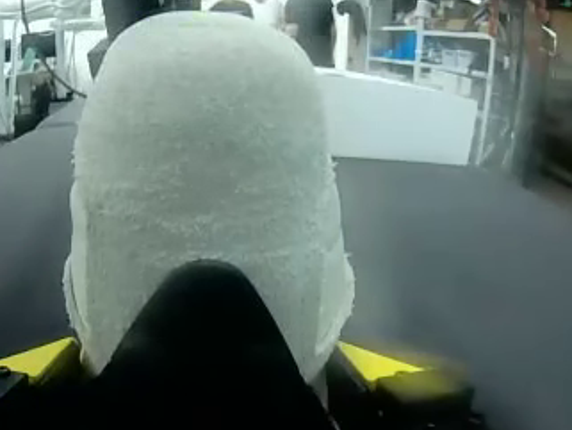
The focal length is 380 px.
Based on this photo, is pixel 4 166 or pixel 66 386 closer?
pixel 66 386

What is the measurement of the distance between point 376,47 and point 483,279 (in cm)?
515.4

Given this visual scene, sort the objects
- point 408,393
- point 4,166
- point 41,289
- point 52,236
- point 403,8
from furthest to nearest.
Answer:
1. point 403,8
2. point 4,166
3. point 52,236
4. point 41,289
5. point 408,393

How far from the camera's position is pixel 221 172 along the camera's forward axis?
0.286 ft

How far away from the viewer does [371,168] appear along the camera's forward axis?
425 mm

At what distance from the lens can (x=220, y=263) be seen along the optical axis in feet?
0.279

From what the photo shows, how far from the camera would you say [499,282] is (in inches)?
8.71

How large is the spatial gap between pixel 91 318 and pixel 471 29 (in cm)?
386.8

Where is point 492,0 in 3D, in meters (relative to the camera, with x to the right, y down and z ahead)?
(1.960, -1.838, 2.600)

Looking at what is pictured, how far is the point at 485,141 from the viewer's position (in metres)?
3.146

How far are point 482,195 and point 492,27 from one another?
10.743 feet

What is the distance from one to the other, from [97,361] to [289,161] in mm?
74

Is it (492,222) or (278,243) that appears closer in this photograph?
(278,243)

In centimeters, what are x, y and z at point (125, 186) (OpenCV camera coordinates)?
(-3.8, -0.7, 8.4)

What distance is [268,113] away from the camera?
0.091 metres

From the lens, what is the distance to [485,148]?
3165 millimetres

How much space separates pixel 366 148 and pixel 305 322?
15.51 inches

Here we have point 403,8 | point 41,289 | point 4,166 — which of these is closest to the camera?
point 41,289

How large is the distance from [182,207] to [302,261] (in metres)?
0.033

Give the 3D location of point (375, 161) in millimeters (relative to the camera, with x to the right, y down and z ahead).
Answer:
(112, -65, 458)

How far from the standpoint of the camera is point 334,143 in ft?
1.471

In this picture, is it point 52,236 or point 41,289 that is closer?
point 41,289

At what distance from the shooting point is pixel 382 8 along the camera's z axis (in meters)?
4.626
